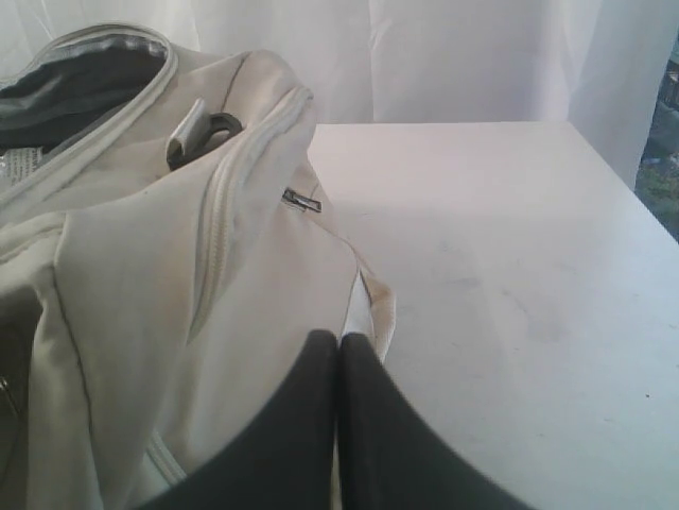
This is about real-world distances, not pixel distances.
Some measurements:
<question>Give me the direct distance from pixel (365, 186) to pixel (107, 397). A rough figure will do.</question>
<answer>0.44m</answer>
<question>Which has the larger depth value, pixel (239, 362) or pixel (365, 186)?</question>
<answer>Pixel (365, 186)</answer>
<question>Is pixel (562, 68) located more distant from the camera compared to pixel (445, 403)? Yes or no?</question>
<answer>Yes</answer>
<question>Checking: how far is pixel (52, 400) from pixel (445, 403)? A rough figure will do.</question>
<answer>0.23m</answer>
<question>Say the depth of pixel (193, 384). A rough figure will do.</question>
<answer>0.22m</answer>
